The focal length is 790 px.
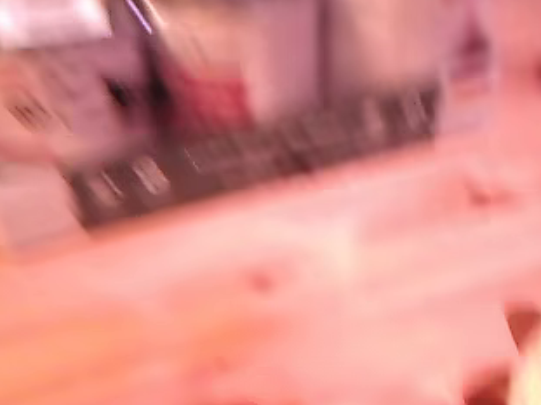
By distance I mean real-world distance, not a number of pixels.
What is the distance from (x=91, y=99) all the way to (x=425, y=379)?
0.223m

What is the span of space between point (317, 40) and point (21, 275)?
209mm

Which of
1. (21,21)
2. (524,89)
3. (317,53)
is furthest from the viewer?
(524,89)

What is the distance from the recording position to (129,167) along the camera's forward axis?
45.2cm

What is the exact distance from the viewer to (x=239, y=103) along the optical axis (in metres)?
0.448

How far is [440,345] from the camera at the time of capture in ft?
1.305

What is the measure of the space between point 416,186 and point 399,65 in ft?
0.250

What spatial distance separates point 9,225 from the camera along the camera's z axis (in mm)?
447

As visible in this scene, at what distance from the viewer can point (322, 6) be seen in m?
0.435

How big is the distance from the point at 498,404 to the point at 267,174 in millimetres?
199

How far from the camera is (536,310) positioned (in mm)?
412

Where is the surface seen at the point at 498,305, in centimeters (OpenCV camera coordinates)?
(12.2, 5.5, 41.5)

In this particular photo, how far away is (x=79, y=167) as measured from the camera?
1.446 ft

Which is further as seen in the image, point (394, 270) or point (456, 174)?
point (456, 174)

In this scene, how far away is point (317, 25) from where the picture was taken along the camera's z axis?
43.9 cm

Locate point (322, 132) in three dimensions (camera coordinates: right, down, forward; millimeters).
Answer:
(31, -42, 478)

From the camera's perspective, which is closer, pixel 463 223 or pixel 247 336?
pixel 247 336

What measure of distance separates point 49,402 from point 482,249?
0.247 m

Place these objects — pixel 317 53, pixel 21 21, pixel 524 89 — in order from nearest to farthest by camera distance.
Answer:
pixel 21 21, pixel 317 53, pixel 524 89

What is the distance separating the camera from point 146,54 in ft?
1.406

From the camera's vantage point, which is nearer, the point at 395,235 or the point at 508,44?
the point at 395,235

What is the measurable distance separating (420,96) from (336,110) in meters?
0.052

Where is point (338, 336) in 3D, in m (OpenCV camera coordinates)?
(0.035, 0.070, 0.406)
